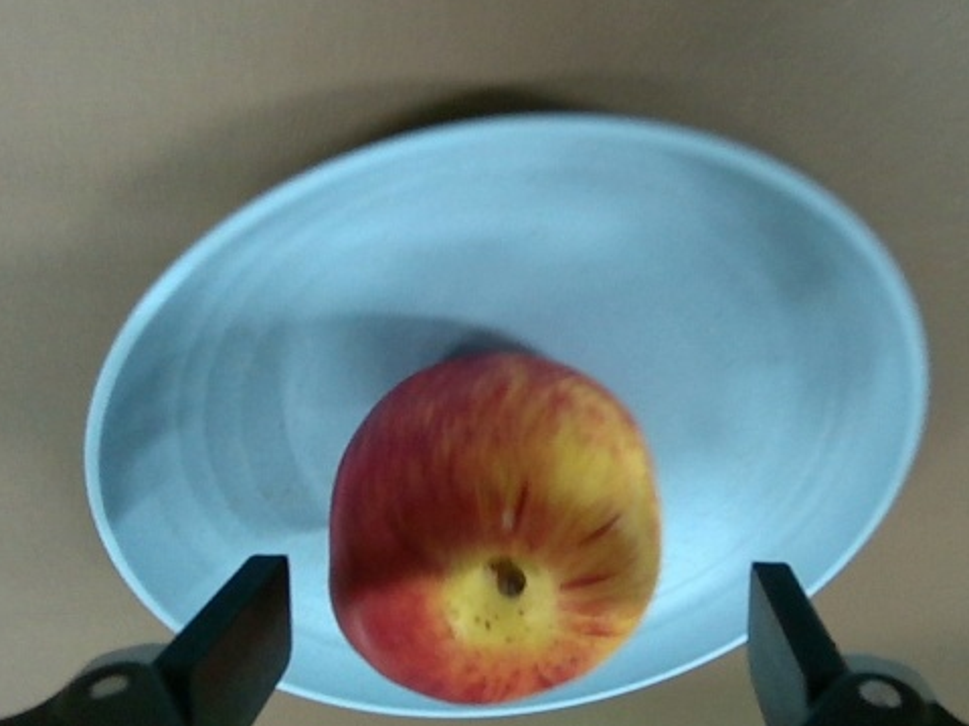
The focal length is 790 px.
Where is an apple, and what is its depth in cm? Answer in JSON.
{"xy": [492, 528], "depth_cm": 14.3}
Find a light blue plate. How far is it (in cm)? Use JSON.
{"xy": [767, 304], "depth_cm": 19.0}
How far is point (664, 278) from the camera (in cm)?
18.4
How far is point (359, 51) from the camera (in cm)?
15.0
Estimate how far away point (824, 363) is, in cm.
20.0
